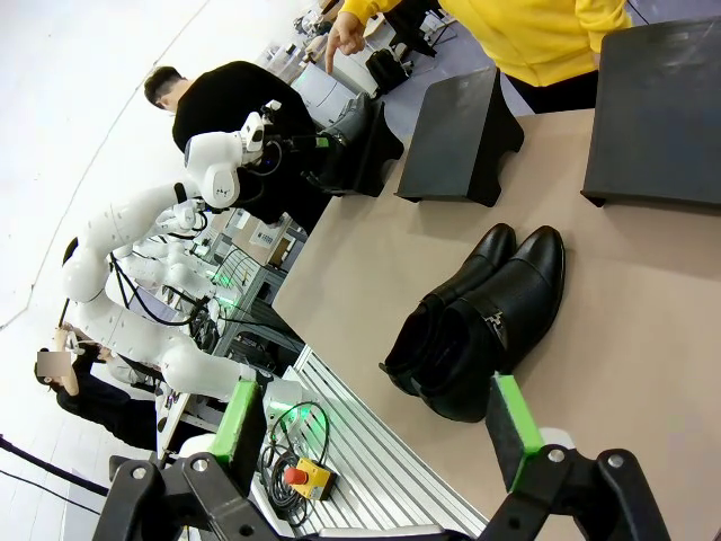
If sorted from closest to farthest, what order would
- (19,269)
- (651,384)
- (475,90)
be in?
(651,384) → (475,90) → (19,269)

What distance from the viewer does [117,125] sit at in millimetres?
3759

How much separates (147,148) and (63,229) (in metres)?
1.396

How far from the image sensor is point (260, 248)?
2.166 m

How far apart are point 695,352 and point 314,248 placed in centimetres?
98.5

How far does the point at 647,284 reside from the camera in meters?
0.370

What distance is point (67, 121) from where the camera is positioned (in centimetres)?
344.1

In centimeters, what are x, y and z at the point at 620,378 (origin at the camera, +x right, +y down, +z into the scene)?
(26.5, 10.3, 35.3)

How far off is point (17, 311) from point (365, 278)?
530.7cm

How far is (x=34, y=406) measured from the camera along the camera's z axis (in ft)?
9.327

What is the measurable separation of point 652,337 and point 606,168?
19.7 centimetres

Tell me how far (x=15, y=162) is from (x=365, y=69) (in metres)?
4.026

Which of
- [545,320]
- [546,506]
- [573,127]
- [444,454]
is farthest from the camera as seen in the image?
[573,127]

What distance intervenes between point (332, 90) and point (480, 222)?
3712 mm

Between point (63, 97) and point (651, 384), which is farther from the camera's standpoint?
point (63, 97)

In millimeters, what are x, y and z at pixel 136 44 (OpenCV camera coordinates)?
(-2449, -2536, 3482)

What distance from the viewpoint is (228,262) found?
8.917 feet

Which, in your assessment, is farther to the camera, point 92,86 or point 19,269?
point 19,269

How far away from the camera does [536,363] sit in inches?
17.65

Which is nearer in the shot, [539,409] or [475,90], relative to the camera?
[539,409]

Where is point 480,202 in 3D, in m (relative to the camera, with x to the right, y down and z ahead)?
(0.191, -0.120, 0.632)

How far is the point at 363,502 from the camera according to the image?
0.735 m

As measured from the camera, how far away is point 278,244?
6.593 ft
